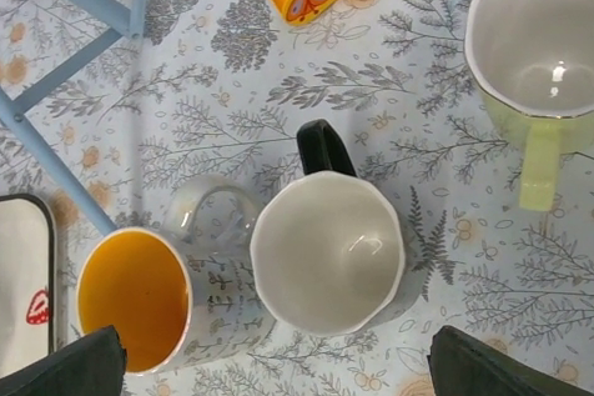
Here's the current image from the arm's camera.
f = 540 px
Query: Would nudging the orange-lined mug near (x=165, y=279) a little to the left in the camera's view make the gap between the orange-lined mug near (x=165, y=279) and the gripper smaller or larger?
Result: Larger.
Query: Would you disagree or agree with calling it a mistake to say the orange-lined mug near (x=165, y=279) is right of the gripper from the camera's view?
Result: Agree.
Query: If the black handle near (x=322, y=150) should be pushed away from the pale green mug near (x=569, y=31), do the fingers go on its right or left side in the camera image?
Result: Right.
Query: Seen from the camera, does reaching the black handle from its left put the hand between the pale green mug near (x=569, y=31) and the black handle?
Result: No.
